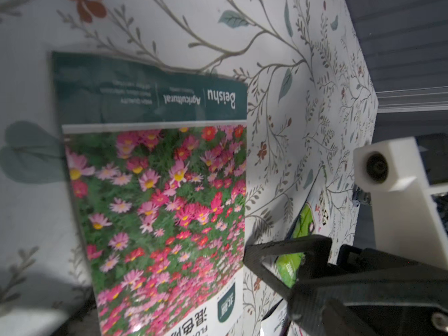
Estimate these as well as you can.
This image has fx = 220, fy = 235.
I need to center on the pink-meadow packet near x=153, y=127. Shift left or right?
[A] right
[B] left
B
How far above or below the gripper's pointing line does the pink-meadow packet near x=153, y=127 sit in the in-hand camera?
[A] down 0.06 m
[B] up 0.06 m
B
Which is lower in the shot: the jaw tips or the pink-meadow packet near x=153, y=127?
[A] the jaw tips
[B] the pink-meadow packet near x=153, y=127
A
